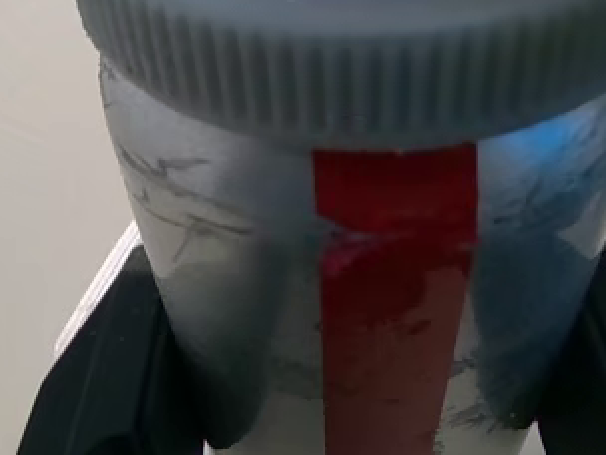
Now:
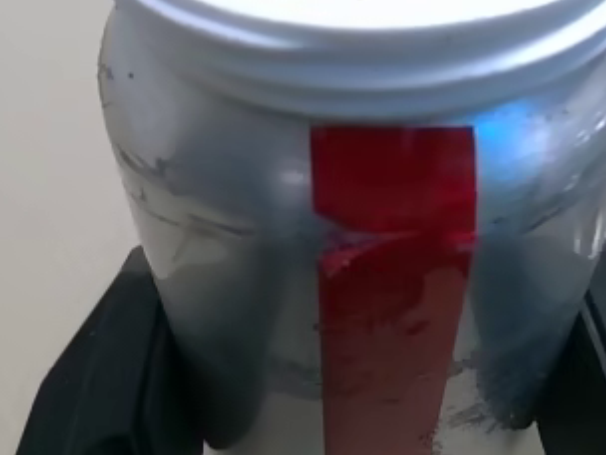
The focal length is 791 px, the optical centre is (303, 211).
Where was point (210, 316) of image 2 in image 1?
on the gripper
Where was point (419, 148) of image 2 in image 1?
moved
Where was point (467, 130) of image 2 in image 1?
moved
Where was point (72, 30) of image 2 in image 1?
out of view
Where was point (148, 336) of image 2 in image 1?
on the gripper
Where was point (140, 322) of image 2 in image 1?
on the gripper
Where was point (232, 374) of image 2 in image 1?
on the gripper
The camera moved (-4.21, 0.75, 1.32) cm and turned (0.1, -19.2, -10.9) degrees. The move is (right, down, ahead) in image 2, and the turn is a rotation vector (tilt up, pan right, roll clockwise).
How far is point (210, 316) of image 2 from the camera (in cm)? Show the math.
Same point in image 1: it moves with the camera, so can't triangulate
Depth by eye ≈ 7.9 cm
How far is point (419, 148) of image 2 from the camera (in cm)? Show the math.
Same point in image 1: it moved, so can't triangulate
Depth by eye ≈ 6.0 cm
